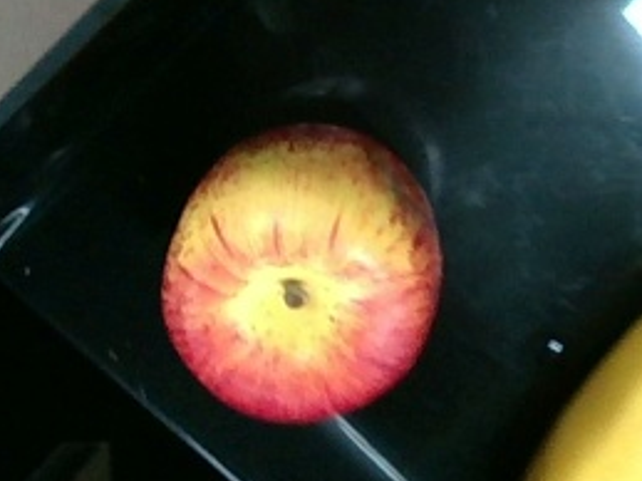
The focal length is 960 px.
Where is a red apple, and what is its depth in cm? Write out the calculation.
Location: (306, 271)
Edge pixels: (301, 125), (301, 422)
Size in pixels = 422 - 125 = 297 px
Real size ≈ 7.2 cm
Depth = focal length * real size / size in pixels = 960 * 7.2 / 297 = 23.3 cm
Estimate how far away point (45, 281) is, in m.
0.301
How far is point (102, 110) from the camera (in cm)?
28.0
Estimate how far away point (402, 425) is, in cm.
31.4
